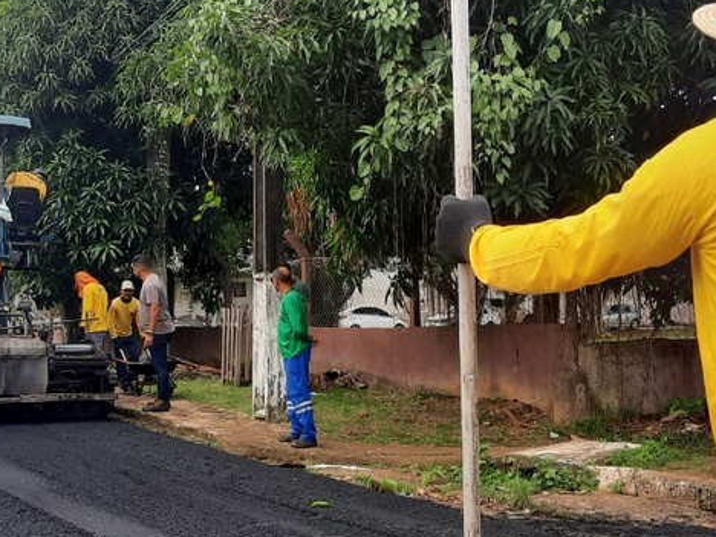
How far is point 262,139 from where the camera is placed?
9762 mm

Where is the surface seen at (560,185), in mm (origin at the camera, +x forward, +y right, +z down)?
(9245, 1717, -701)

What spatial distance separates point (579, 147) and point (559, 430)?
123 inches

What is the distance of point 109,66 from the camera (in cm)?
1685

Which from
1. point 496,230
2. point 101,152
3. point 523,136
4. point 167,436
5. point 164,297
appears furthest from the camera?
point 101,152

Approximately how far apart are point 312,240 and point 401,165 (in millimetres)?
10739

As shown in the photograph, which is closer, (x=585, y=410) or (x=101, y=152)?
(x=585, y=410)

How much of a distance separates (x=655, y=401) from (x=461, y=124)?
8930 mm

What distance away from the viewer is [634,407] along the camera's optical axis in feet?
36.2

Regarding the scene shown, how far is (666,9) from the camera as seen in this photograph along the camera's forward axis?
8.86 m

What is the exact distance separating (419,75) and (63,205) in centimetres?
961

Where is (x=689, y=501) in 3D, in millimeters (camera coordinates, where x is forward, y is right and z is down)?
(7382, 2235, 1574)

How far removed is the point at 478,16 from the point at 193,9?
3.31m

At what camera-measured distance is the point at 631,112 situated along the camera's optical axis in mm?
9140

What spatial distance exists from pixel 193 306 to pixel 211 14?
60.4ft

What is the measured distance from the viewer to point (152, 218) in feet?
55.8

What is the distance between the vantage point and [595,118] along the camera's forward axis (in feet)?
27.6

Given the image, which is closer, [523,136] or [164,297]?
[523,136]

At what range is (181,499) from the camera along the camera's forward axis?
22.5 feet

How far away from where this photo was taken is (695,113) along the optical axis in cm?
963

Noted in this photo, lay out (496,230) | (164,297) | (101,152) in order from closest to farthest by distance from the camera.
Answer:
(496,230)
(164,297)
(101,152)

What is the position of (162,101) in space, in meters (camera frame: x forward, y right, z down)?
(14.46, -2.64, -2.26)

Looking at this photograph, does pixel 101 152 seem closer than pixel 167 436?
No
